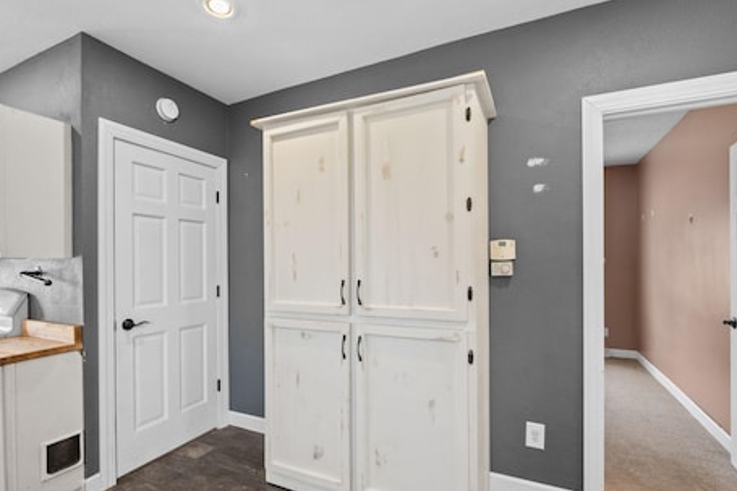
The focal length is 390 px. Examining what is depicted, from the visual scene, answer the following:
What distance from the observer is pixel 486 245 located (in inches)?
83.9

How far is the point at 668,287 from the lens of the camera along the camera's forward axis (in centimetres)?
407

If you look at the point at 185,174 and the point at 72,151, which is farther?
the point at 185,174

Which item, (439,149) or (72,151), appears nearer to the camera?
(439,149)

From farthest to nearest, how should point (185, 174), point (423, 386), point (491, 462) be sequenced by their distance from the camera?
point (185, 174), point (491, 462), point (423, 386)

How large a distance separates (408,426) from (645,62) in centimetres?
211

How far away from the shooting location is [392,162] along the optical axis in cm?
193

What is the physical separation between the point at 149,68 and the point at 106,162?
30.0 inches

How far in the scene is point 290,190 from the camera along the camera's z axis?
218 cm

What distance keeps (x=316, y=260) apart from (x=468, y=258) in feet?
2.67

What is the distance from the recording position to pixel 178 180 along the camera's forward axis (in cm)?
274

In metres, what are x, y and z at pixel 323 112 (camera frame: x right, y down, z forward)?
(-0.24, -0.69, 2.08)

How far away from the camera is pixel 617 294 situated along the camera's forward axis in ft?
17.4

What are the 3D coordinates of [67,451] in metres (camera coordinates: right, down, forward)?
(-1.63, 1.12, 2.01)

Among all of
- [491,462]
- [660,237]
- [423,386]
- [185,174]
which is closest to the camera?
[423,386]

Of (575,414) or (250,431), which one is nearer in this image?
(575,414)

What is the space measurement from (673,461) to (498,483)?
4.28ft

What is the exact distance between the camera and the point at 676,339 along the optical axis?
12.4ft

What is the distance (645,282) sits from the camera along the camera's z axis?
4.86m

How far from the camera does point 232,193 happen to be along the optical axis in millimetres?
3129

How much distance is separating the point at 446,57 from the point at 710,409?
3277 mm

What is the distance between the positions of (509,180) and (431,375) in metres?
1.15

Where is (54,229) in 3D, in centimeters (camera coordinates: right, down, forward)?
(-173, -8, 212)
